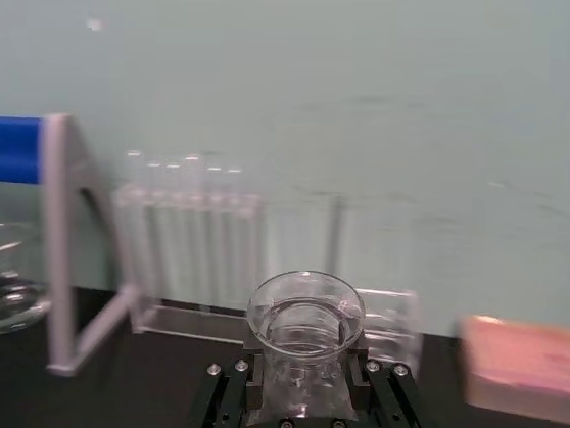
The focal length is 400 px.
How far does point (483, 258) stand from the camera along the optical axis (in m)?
0.453

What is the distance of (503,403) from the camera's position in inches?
15.57

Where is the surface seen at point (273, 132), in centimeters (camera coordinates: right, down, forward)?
(-1.3, -9.1, 44.8)

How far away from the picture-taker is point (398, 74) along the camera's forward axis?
0.396 meters

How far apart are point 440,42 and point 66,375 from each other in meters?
0.518

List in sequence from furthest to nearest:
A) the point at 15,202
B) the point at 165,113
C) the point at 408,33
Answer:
the point at 15,202
the point at 165,113
the point at 408,33

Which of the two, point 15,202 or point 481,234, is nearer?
point 481,234

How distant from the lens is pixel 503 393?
390mm

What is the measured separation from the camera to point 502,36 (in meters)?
0.365

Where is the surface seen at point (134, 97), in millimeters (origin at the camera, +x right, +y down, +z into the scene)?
(-177, -137, 469)

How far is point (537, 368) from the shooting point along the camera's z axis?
386 mm

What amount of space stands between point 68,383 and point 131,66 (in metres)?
0.354

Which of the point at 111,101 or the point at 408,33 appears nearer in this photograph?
the point at 408,33

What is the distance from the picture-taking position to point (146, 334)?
50.2 cm

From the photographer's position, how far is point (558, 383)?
0.374 m

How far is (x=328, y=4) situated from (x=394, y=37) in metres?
0.072

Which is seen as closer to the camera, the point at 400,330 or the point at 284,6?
the point at 284,6

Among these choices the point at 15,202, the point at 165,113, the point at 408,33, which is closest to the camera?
the point at 408,33

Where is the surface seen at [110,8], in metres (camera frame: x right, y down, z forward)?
(-0.191, -0.225, 0.433)

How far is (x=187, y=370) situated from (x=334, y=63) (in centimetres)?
36.5

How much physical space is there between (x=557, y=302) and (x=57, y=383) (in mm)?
560

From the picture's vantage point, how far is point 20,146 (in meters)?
0.412

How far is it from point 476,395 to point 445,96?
0.984 feet
